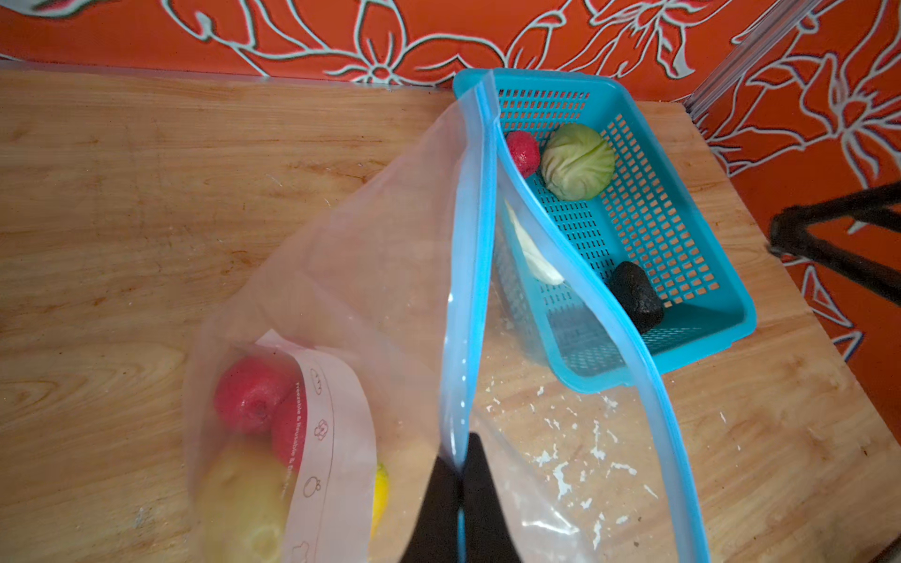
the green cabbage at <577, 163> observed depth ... 40.5 cm.
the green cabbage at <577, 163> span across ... 9.5 cm.
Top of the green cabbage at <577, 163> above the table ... 8.7 cm.
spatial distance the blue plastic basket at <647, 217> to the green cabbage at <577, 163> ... 12.0 cm.
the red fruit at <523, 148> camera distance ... 41.8 cm.
